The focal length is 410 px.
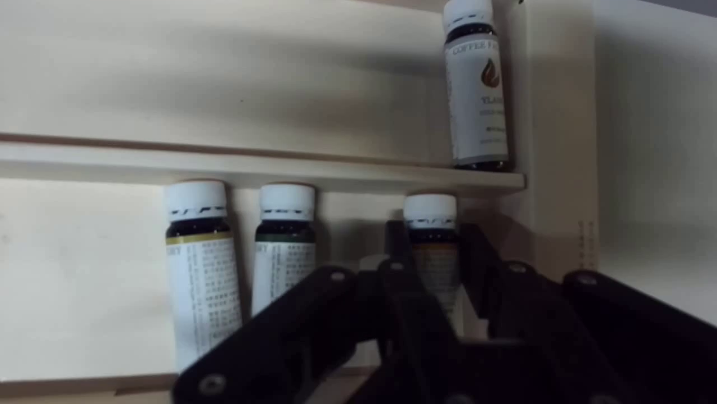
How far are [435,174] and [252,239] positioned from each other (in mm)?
77

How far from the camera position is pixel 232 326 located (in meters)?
0.151

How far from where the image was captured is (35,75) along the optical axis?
15.2cm

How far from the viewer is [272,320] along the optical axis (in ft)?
0.327

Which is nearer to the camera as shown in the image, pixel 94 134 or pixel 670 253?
pixel 94 134

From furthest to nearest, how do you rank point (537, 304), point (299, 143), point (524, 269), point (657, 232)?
point (657, 232) → point (299, 143) → point (524, 269) → point (537, 304)

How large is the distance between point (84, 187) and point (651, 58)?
11.46 inches

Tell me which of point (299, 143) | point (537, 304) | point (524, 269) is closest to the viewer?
point (537, 304)

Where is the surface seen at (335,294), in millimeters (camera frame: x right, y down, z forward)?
(-7, 24, 111)

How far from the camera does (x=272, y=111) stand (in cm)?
17.2

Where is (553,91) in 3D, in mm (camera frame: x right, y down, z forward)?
(83, -48, 177)

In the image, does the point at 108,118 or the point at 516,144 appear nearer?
the point at 108,118

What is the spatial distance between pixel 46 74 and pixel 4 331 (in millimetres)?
94

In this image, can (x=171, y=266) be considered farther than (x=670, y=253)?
No

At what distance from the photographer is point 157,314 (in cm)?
15.4

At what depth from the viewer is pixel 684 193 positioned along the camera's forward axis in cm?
23.5

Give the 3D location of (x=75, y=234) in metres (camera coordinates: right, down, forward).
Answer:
(-0.104, 0.011, 0.150)

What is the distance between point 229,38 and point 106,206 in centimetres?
8.2

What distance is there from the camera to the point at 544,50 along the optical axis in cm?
17.6

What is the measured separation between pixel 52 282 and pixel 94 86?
0.074 m

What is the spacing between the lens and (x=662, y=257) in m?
0.228

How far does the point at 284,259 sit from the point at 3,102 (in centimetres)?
11.7

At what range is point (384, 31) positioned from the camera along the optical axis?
0.188 meters
